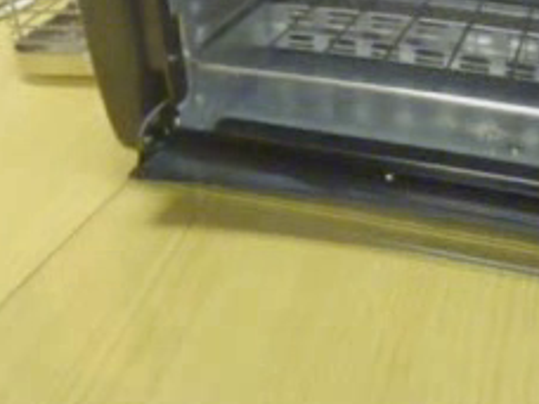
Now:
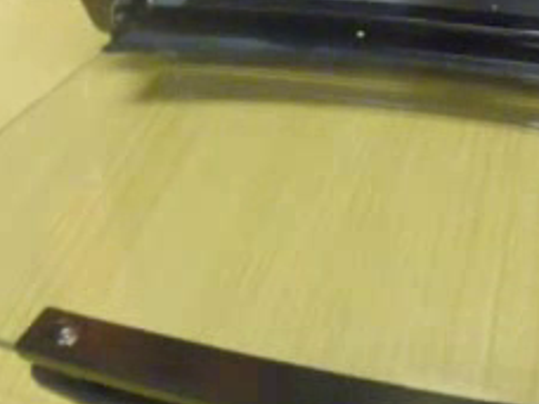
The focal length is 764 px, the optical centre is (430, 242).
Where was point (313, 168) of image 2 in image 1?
[337, 310]
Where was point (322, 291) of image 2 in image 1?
out of view
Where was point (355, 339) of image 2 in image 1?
out of view
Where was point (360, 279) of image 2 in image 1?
out of view
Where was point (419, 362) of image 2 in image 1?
out of view
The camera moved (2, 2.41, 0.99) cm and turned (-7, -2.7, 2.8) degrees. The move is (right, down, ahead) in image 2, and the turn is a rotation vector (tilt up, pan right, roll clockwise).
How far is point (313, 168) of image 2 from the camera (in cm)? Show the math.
In image 1: (337, 310)
Lens distortion: too large to triangulate
Depth: about 25.3 cm
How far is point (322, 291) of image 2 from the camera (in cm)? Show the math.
In image 1: out of view, so can't triangulate
Depth: about 21.1 cm
